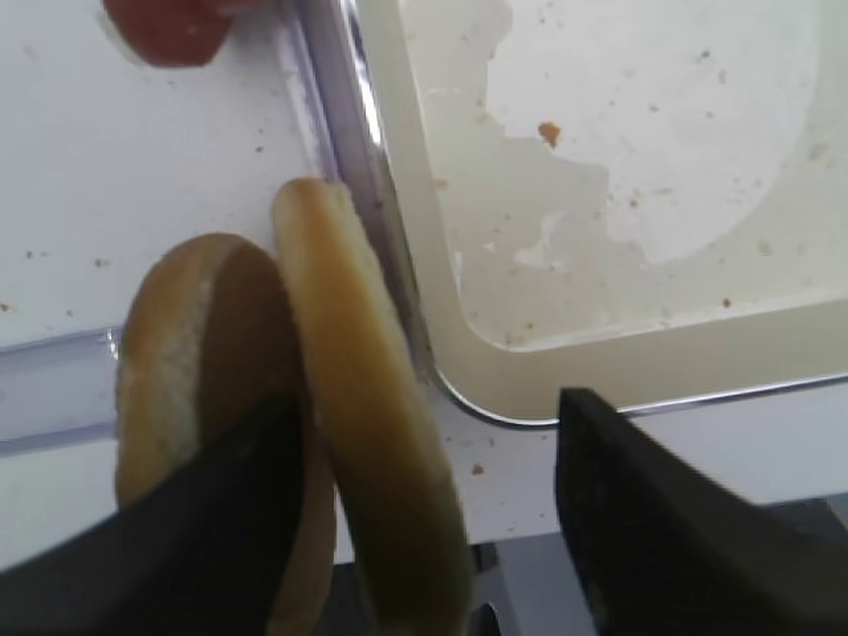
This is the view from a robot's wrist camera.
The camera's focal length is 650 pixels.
Relative to the jaws, the side-to-side position of the plain bun halves @ (359, 412) is 1.1cm to the left.
For the arm to point straight at the plain bun halves @ (359, 412), its up/down shift in the gripper's own frame is 2.0cm up.
